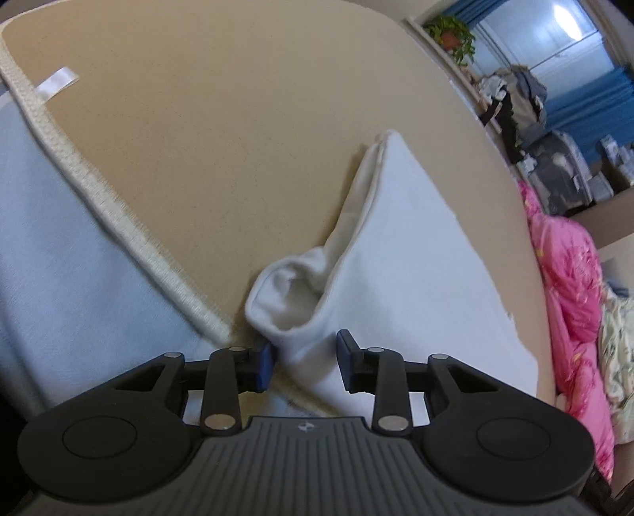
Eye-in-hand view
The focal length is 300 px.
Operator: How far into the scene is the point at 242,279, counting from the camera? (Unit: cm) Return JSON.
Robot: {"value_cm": 17.1}
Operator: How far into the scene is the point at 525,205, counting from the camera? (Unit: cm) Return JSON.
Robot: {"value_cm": 125.8}
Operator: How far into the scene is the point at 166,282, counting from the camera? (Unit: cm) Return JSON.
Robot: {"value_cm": 14.0}
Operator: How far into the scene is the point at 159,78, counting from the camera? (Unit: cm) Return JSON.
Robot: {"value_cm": 17.6}
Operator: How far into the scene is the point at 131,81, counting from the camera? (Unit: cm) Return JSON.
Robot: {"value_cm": 16.0}
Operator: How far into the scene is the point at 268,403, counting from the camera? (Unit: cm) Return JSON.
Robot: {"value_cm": 15.5}
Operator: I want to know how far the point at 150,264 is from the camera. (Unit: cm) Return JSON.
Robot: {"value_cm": 13.7}
